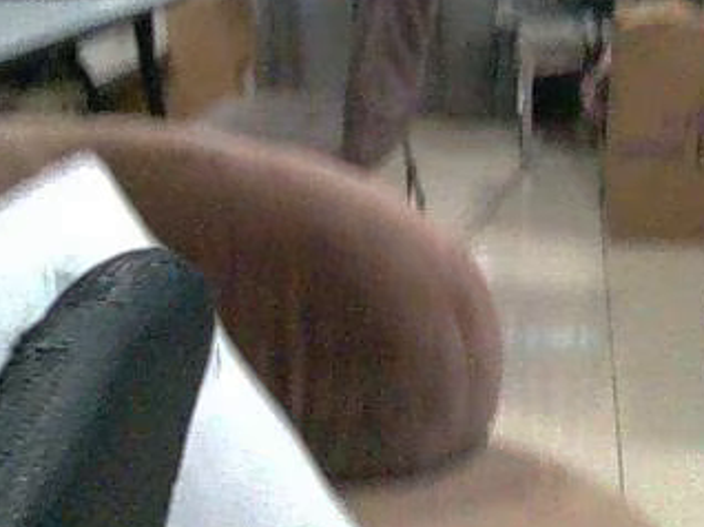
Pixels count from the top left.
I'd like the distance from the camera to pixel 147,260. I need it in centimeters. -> 9.7
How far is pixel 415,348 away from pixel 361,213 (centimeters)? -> 12.2
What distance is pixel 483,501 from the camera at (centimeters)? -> 75.1
